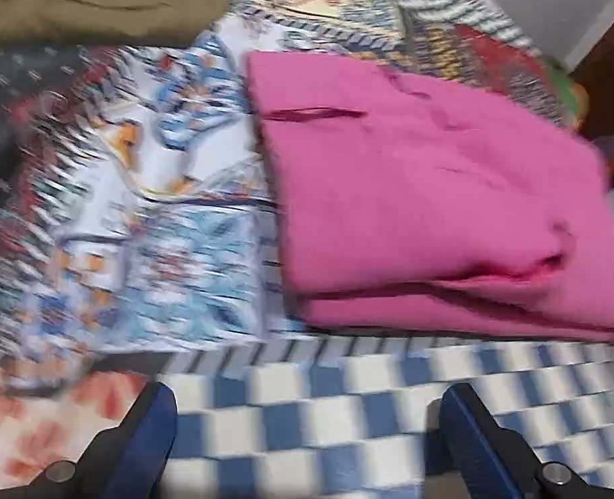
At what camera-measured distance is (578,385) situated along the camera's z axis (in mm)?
133

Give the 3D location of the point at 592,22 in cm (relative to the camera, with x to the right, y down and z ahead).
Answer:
(156.2, -130.3, 161.0)

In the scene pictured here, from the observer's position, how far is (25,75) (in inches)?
7.70

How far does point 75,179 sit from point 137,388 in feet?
0.462

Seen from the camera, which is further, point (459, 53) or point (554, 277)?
point (459, 53)

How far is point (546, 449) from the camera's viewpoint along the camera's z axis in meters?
0.109

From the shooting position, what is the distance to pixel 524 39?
1.528 ft

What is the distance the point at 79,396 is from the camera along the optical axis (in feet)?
0.380

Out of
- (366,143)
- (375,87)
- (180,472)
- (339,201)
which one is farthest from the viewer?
(375,87)

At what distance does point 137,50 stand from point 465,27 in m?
0.368

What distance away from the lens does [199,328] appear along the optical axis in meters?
0.131

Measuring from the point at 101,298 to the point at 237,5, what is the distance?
253mm

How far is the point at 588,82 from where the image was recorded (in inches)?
67.35

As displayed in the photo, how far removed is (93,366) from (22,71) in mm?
202

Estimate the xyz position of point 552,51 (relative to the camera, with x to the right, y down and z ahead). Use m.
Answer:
(1.391, -1.166, 1.857)

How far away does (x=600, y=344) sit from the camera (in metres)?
0.158

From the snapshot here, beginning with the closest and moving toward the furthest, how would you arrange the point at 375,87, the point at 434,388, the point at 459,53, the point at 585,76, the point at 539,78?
the point at 434,388 → the point at 375,87 → the point at 459,53 → the point at 539,78 → the point at 585,76

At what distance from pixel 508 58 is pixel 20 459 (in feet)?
1.799

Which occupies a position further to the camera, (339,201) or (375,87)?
(375,87)

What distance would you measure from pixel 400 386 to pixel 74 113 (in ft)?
0.757

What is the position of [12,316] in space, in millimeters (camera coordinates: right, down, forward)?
(-140, 29, 157)

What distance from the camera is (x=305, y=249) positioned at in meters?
0.130

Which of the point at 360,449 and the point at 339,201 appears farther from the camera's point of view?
the point at 339,201
